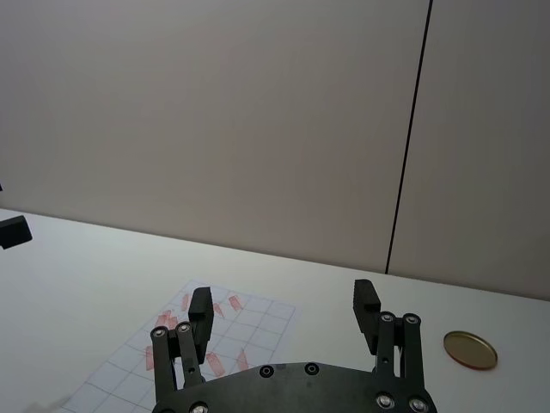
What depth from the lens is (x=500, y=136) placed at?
0.49 metres

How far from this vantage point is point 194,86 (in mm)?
592

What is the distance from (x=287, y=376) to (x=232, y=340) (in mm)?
394

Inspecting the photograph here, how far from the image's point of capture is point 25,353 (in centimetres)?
45.2

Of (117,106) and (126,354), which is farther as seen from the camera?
(117,106)

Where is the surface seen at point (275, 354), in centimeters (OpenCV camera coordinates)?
(0.1, 19.7, 45.1)

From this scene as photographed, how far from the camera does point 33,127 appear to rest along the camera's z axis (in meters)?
0.73

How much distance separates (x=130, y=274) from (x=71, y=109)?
1.196 feet

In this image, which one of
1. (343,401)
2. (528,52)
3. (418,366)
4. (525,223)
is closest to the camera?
(343,401)

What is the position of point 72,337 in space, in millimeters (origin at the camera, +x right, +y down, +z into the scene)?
(-286, 185, 475)

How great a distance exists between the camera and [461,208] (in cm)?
53.9

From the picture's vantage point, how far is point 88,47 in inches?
24.46

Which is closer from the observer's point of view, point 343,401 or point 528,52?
point 343,401

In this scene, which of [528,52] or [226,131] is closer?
[528,52]

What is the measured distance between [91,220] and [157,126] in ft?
1.00

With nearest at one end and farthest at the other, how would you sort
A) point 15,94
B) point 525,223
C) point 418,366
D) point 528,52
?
1. point 418,366
2. point 528,52
3. point 525,223
4. point 15,94

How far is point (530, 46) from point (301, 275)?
1.540ft

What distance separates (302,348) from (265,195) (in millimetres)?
280

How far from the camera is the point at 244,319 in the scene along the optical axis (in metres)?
0.51

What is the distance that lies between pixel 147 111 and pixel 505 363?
27.35 inches

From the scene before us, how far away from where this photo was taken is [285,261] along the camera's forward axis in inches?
25.43

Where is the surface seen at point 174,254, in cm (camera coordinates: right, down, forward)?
(-19.5, 9.3, 66.2)

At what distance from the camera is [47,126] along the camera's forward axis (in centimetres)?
71.6
